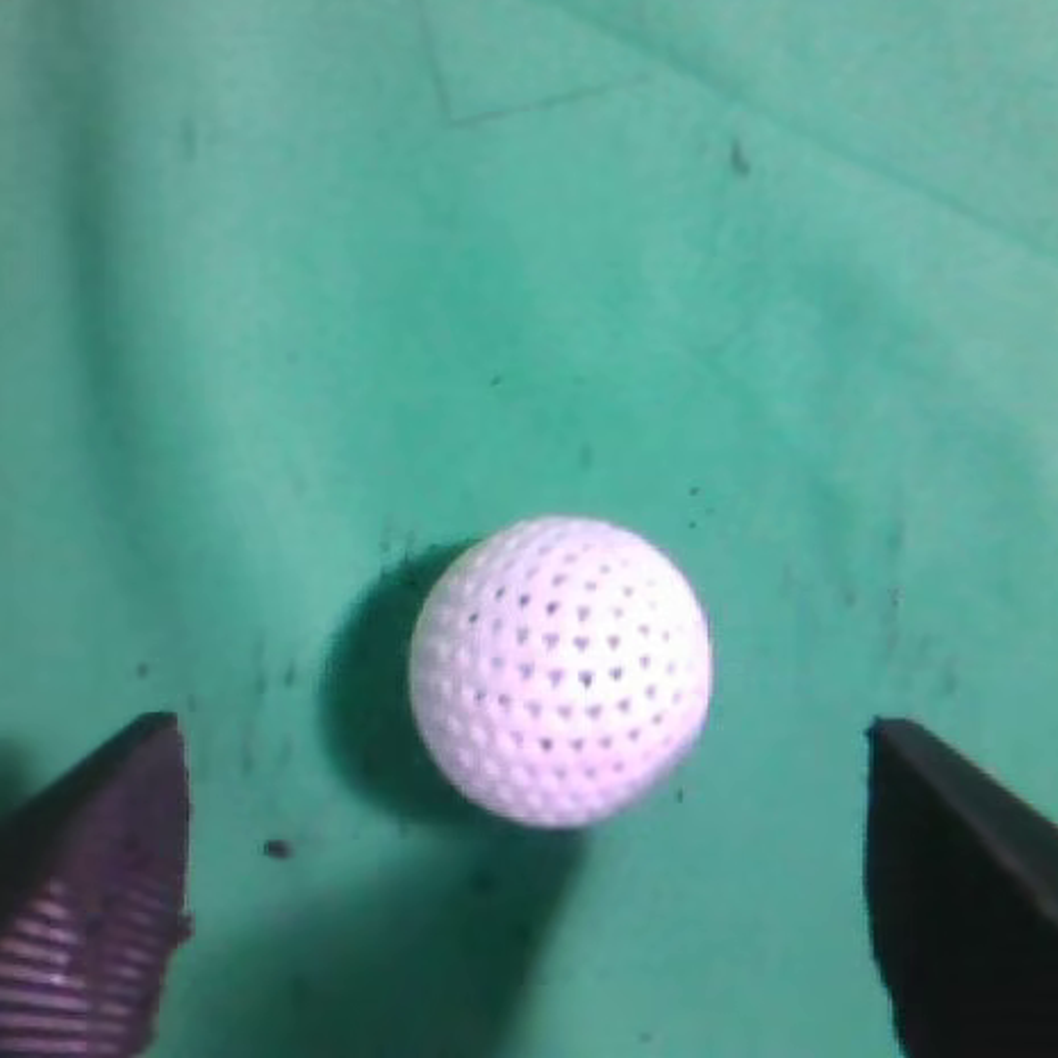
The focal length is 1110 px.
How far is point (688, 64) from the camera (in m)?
0.171
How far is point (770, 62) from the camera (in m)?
0.172
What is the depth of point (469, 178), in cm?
16.9
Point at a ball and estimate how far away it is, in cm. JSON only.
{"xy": [560, 638], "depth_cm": 13.9}
